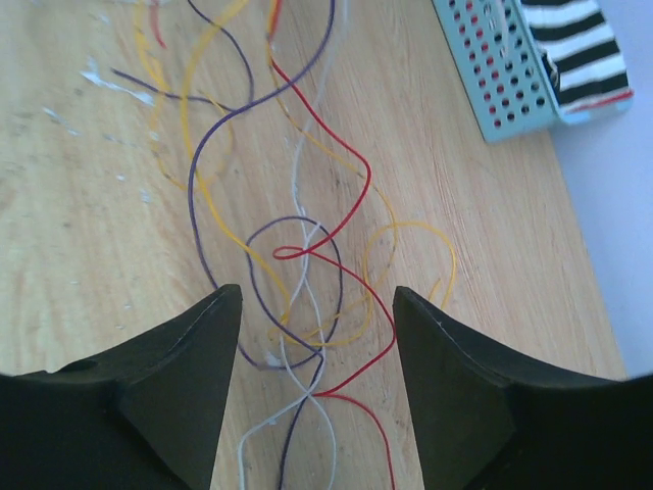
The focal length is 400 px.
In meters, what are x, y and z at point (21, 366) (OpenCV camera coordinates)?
(-0.146, 0.057, 0.189)

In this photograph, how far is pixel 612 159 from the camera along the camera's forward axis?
0.50 m

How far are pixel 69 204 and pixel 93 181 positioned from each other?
0.059 ft

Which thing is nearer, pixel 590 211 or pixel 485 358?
pixel 485 358

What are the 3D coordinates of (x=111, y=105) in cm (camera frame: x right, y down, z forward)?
(-12.8, -8.3, 23.4)

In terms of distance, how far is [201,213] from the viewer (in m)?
0.25

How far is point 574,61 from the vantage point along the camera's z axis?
0.45 meters

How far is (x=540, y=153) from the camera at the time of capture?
0.49 metres

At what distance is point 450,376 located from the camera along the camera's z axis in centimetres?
8.8

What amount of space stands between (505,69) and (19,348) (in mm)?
438

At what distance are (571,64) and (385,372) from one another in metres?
0.41

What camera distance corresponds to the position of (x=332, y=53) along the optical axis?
337mm

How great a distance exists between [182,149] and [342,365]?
18.0cm

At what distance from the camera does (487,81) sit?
0.41m

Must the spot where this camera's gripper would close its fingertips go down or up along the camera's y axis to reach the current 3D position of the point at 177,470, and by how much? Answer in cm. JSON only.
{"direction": "down", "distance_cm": 3.1}

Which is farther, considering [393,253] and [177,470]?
[393,253]

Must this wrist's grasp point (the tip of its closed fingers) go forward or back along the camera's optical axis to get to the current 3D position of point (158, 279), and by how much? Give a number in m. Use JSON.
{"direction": "forward", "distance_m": 0.080}

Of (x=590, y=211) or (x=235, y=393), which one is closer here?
(x=235, y=393)

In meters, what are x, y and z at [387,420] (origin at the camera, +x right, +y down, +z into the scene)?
(0.043, 0.127, 0.294)

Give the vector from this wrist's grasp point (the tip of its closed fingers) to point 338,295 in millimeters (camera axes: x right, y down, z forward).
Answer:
(13, 17, 144)

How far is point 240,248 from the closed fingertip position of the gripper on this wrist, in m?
0.12

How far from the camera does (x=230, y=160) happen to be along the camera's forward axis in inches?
10.55

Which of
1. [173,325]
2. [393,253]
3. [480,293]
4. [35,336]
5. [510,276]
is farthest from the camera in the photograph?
[510,276]

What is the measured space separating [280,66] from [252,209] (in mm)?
119

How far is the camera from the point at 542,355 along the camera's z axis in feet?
1.35

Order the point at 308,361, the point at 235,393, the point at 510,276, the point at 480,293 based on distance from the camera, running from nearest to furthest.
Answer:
the point at 235,393 < the point at 308,361 < the point at 480,293 < the point at 510,276

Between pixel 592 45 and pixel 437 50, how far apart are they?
186 millimetres
